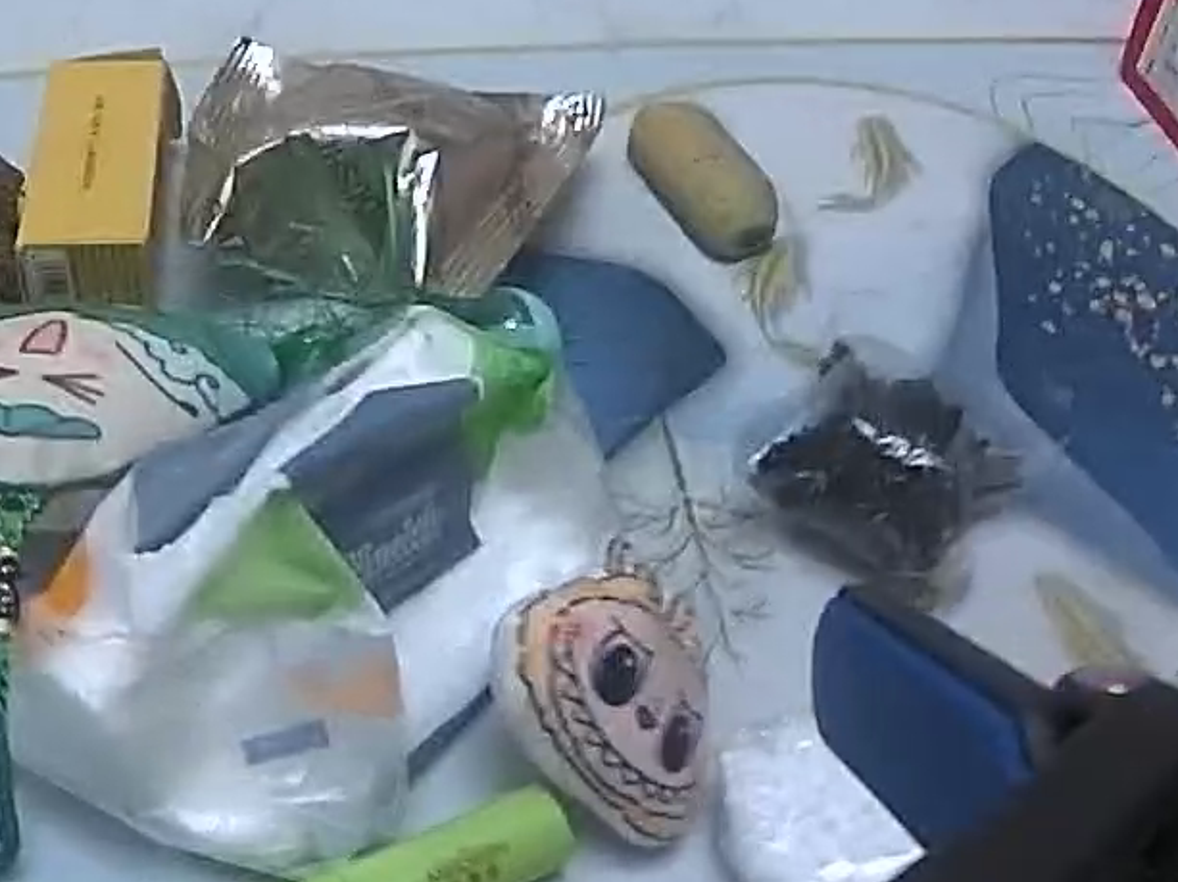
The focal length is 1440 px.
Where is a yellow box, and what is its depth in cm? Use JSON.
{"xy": [98, 175], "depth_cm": 33.1}
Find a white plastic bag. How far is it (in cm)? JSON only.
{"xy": [316, 627], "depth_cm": 23.8}
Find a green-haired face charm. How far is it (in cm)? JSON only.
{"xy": [37, 396], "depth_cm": 26.5}
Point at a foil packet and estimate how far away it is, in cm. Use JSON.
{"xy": [383, 166], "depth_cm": 32.5}
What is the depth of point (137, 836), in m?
0.246
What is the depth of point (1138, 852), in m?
0.078
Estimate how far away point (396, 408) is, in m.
0.254
